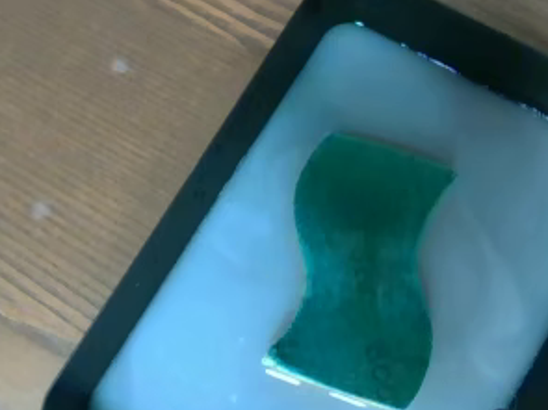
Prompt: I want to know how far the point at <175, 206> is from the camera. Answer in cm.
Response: 27.5

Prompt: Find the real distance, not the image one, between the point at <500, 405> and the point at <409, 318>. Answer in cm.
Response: 6.4

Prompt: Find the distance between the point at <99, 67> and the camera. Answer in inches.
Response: 13.2

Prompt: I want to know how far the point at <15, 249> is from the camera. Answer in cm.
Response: 31.2

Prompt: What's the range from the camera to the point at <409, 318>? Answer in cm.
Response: 26.7

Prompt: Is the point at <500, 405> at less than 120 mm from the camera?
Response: No.

